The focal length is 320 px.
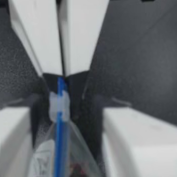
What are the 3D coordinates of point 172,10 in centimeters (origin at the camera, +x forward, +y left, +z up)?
(37.3, -9.6, 9.0)

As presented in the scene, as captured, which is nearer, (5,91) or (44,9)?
(44,9)

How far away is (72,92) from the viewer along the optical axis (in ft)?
0.47

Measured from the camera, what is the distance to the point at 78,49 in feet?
0.45

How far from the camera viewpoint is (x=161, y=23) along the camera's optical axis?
36.3 cm

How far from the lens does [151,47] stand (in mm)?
347

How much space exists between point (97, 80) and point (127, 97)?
0.112 feet

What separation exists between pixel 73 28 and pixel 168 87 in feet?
0.70

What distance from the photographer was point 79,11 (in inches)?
5.34

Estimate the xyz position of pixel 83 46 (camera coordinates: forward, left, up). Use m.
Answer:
(0.139, 0.002, 0.018)

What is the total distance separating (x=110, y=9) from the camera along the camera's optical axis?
14.32 inches

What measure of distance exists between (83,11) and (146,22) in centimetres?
23.9

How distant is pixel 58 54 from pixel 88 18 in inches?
0.80

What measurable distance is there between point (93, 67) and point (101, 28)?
0.05 m

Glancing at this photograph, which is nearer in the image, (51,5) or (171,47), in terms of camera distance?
(51,5)

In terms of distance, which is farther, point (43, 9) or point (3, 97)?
point (3, 97)

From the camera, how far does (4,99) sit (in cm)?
30.3

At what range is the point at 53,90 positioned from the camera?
0.14 meters

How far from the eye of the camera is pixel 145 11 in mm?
368

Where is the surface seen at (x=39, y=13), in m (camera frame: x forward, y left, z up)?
(0.133, 0.020, 0.032)

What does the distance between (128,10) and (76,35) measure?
24.3 centimetres
